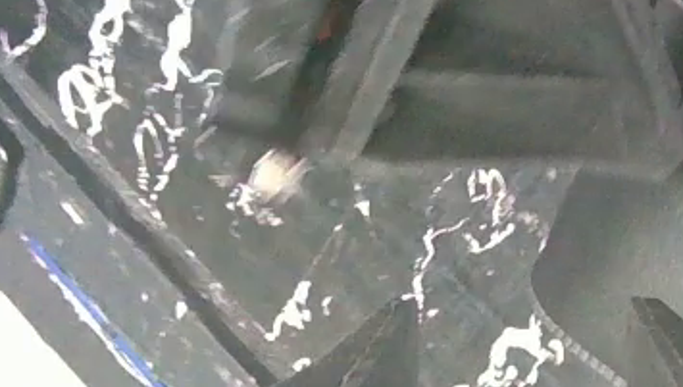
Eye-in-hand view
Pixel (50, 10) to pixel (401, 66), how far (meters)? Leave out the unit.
0.281
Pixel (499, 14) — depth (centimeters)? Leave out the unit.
14.7
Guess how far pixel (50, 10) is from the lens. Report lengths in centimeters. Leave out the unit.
38.3
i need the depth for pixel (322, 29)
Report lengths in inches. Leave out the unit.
5.4
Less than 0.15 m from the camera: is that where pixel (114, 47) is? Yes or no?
no
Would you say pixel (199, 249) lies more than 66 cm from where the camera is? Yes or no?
no
